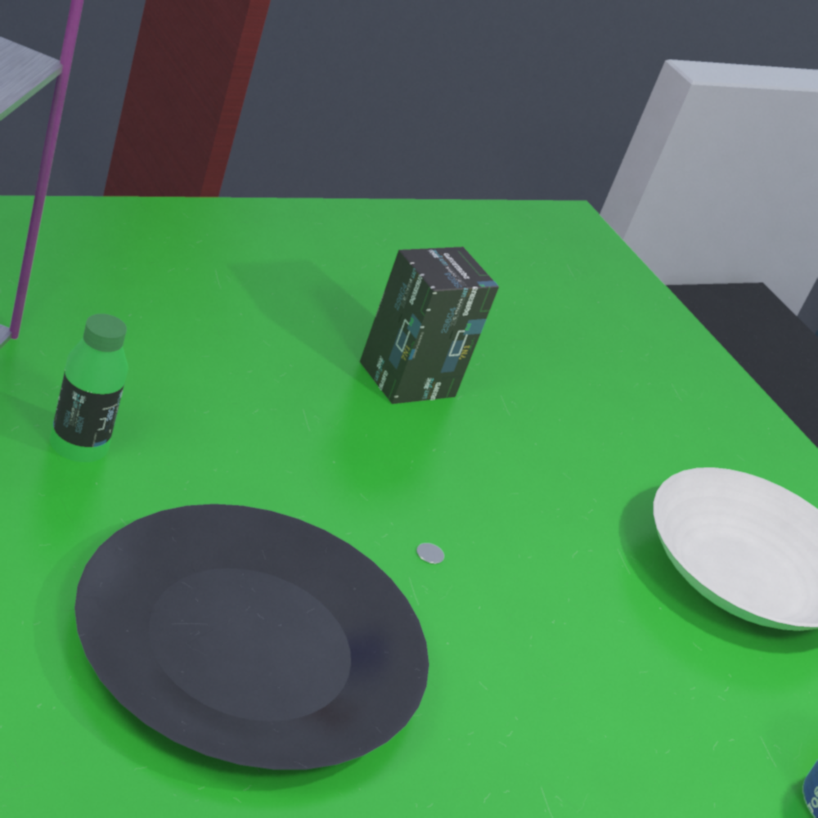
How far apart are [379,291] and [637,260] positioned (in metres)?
0.36

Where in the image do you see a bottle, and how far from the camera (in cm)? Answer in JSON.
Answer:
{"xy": [91, 391], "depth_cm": 118.3}

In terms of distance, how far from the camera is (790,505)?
141.1 cm

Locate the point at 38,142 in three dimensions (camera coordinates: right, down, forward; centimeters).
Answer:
(-68.7, -49.4, 296.9)

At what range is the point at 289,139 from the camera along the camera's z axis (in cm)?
327.9

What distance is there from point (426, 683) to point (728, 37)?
12.458 ft

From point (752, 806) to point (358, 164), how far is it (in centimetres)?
230.5

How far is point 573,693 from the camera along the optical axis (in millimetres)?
1183

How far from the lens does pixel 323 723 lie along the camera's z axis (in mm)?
1074

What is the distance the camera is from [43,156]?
122.1 cm

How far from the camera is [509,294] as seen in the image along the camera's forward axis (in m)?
1.62

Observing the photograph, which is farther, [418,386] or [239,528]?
[418,386]

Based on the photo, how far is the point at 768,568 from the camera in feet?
4.51

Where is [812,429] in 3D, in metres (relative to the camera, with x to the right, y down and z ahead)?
(0.643, 0.033, 2.550)

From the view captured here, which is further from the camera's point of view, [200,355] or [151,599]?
[200,355]

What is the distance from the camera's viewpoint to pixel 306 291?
4.956ft

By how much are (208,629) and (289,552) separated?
10.4 centimetres

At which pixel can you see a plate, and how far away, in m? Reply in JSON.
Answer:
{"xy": [252, 636], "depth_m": 1.125}

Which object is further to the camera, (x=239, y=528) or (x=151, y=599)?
(x=239, y=528)
